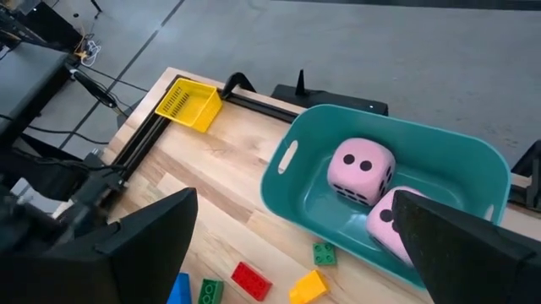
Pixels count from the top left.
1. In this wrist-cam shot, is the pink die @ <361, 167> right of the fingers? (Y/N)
Y.
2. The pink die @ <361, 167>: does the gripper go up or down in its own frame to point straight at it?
Down.
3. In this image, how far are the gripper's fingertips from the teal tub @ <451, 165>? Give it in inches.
About 14.3 inches.
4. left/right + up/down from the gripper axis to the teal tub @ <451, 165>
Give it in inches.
9.5 inches to the right; 3.7 inches down.
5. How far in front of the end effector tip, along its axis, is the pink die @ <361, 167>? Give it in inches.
About 10.7 inches.
